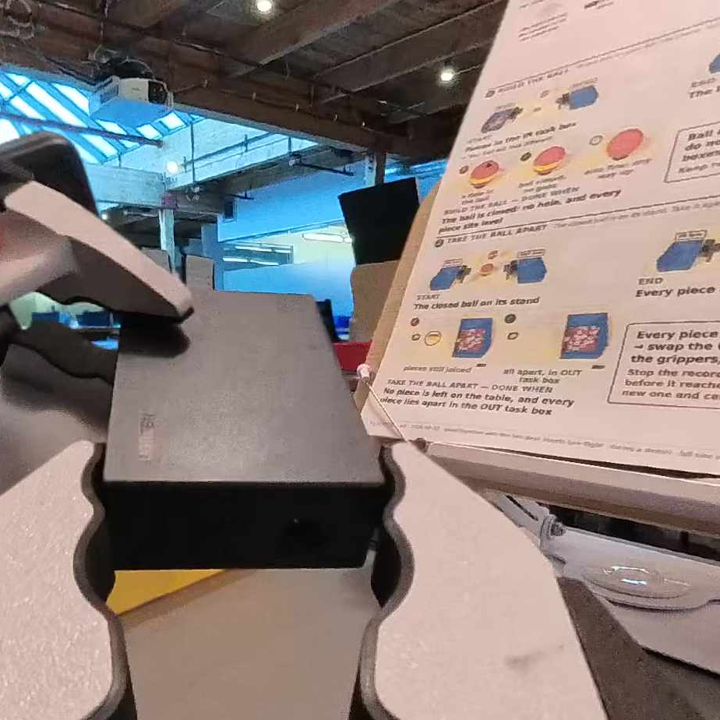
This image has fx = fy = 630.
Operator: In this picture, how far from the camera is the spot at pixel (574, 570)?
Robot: 45.4 centimetres
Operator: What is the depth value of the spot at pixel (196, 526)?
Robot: 11.0 centimetres
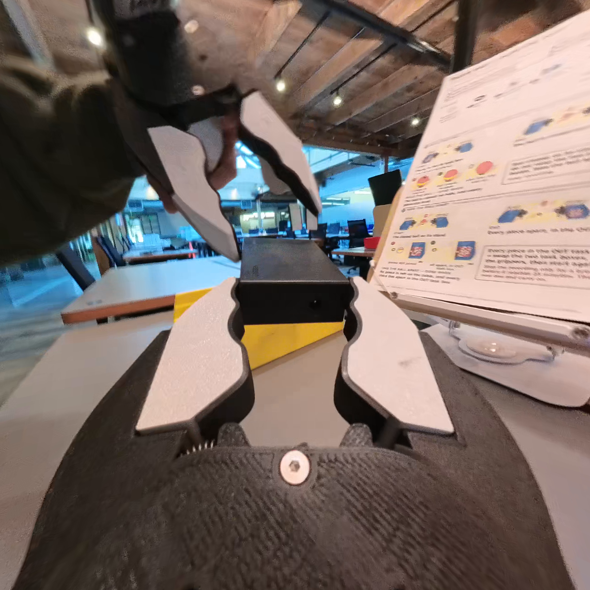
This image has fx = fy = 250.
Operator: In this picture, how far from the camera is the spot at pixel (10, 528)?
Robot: 19.2 centimetres
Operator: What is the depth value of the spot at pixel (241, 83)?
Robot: 16.8 centimetres
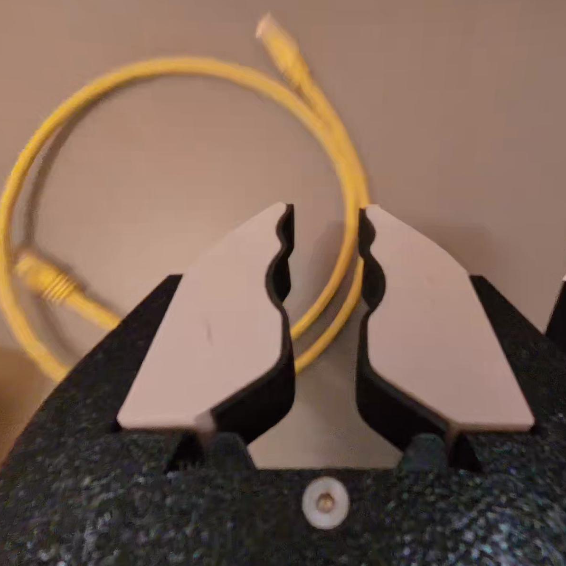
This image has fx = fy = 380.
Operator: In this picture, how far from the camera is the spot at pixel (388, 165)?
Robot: 20.9 centimetres
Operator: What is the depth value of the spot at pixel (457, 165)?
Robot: 20.5 centimetres
